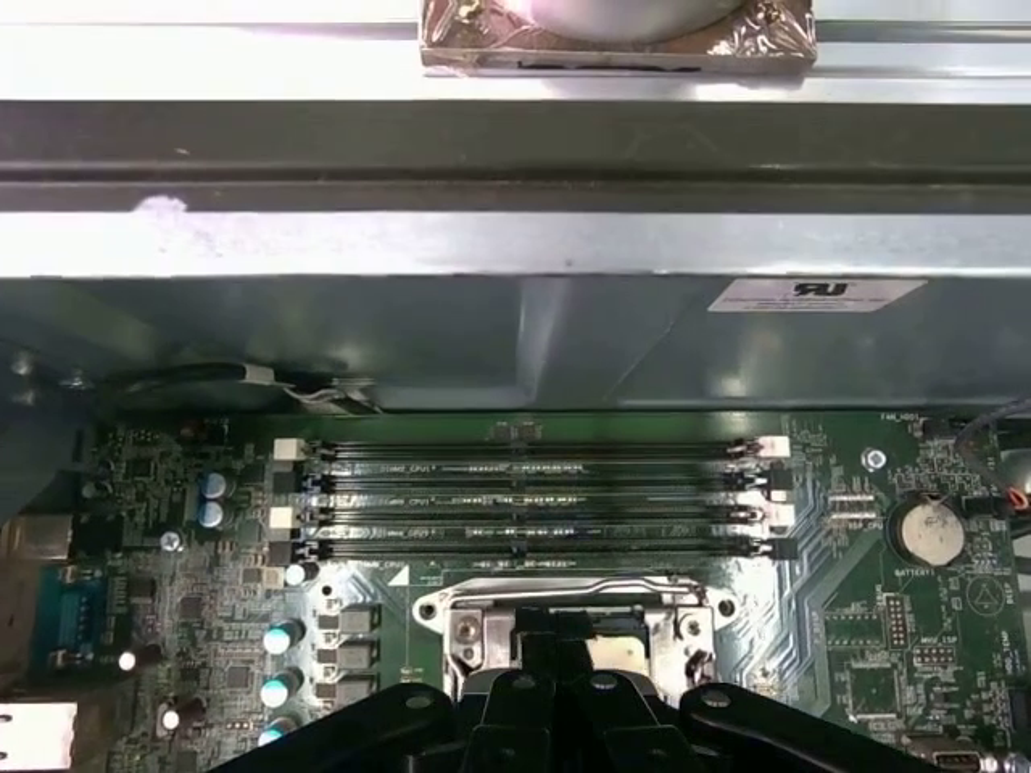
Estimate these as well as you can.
Width-wise, the round coin battery comes in at one inch.
The round coin battery sits eight inches from the camera.
